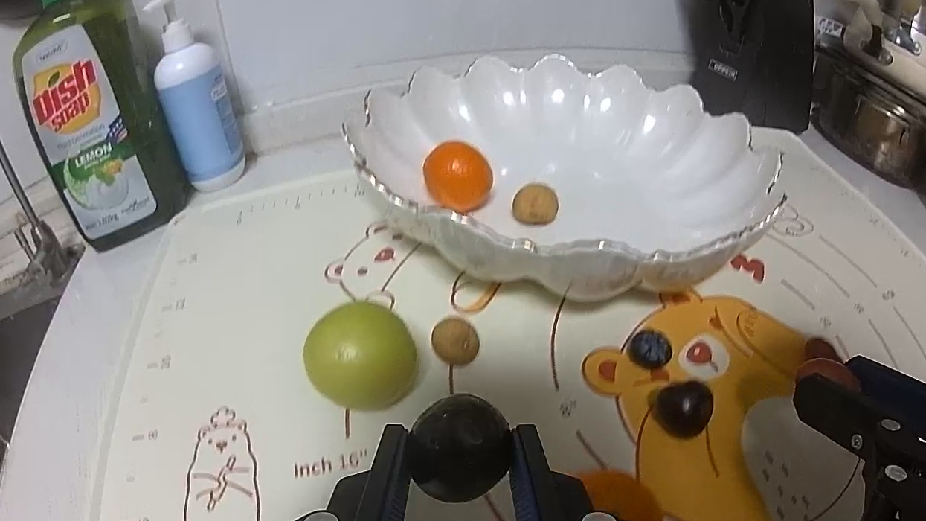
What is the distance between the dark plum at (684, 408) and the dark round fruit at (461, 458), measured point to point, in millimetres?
115 millimetres

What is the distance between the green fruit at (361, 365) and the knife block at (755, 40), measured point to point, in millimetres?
493 millimetres

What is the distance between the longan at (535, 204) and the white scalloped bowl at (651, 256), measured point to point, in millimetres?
104 millimetres

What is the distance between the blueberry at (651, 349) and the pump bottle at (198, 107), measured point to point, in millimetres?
372 millimetres

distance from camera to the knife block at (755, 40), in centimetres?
33.5 centimetres

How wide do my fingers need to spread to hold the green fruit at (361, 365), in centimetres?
4.7 centimetres

